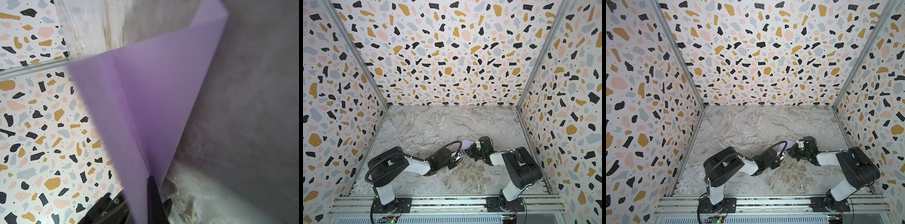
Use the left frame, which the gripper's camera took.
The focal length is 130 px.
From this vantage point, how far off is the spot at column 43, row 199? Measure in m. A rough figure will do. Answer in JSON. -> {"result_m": 0.60}
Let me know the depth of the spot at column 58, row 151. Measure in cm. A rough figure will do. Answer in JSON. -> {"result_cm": 65}
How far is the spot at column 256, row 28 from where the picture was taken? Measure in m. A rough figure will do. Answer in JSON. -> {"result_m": 0.04}
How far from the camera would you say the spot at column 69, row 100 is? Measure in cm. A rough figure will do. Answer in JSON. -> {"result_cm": 69}
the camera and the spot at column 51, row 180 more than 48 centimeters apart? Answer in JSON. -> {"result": true}
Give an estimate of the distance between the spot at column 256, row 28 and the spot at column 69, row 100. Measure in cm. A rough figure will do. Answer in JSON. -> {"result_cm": 81}
